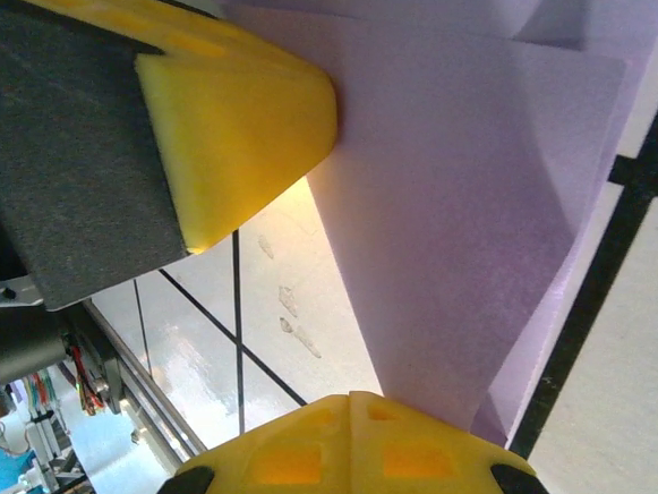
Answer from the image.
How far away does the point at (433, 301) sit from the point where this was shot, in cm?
9.3 centimeters.
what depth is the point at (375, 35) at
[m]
0.084 meters.
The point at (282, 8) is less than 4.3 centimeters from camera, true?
Nope.
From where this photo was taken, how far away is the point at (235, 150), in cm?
7.8 centimeters.
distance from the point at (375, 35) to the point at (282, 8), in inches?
1.1 inches.
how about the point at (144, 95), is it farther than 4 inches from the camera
Nope.
